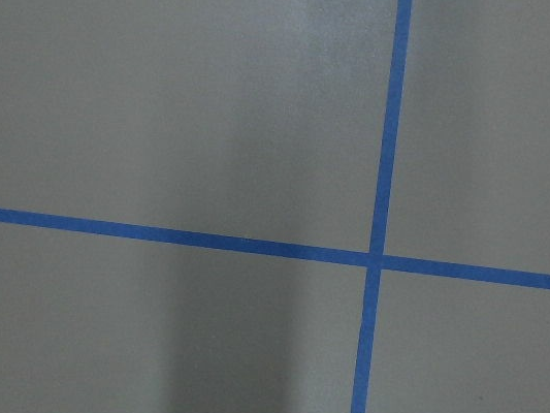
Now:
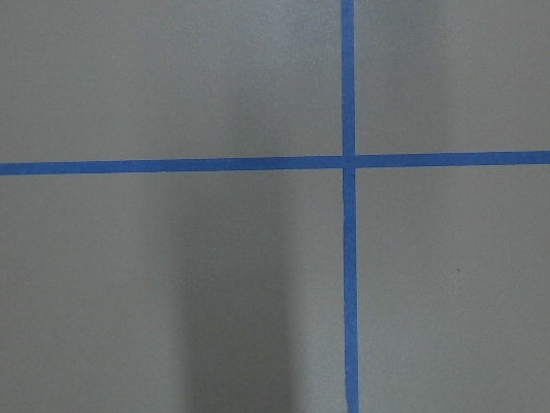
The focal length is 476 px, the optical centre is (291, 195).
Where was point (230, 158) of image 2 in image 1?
[245, 238]
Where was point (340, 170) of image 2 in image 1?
[364, 269]
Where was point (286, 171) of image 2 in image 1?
[304, 262]
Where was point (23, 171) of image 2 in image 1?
[14, 220]
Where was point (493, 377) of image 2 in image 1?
out of view
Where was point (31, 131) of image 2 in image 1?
[29, 176]
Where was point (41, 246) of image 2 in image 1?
[23, 305]
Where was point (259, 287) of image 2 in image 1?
[258, 386]
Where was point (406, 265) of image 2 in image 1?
[422, 385]
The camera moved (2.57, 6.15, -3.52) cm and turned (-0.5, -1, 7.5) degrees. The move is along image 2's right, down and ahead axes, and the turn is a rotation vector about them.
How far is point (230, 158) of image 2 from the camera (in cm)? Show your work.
Same point in image 1: (245, 238)
Lens distortion: small
Without the rotation = (245, 238) rotated by (0.5, 1, -7.5) degrees = (259, 239)
Disparity in y = 239 − 158 = 81 px
Pixels from centre = 239 − 195 = 44 px
Depth = (focal length × move down − pixels from centre × move ahead) ÷ disparity = (476 × 6.15 − 44 × (-3.52)) ÷ 81 = (2927.4 − (-154.88)) ÷ 81 = 3082.28 ÷ 81 = 38.1 cm
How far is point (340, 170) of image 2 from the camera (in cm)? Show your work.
Same point in image 1: (364, 269)
Lens distortion: small
Without the rotation = (364, 269) rotated by (0.5, 1, -7.5) degrees = (381, 254)
Disparity in y = 254 − 170 = 84 px
Pixels from centre = 254 − 195 = 59 px
Depth = (focal length × move down − pixels from centre × move ahead) ÷ disparity = (476 × 6.15 − 59 × (-3.52)) ÷ 84 = (2927.4 − (-207.68)) ÷ 84 = 3135.08 ÷ 84 = 37.3 cm
